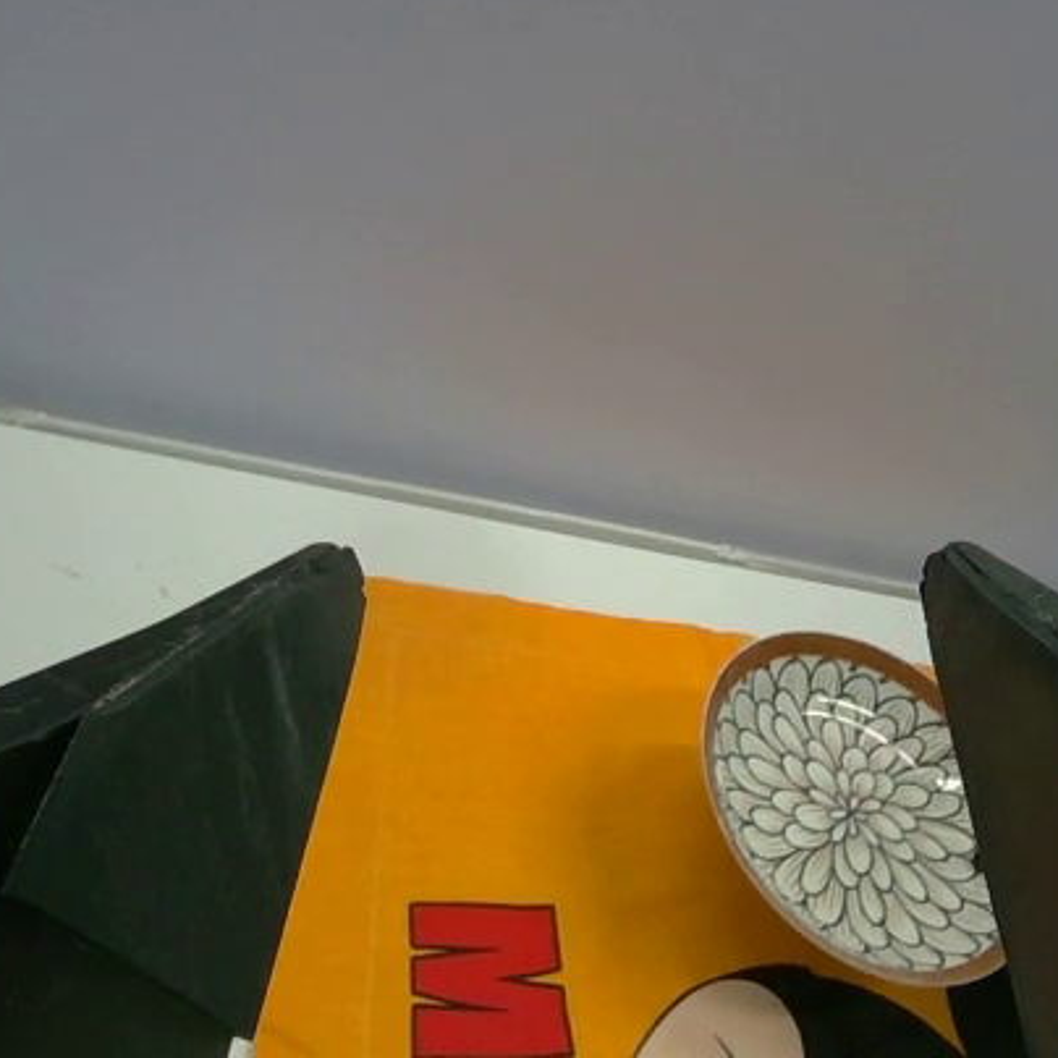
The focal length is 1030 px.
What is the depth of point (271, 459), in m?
0.769
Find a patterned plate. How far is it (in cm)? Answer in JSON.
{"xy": [828, 755], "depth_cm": 58.7}
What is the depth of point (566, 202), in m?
0.694
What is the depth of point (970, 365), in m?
0.823
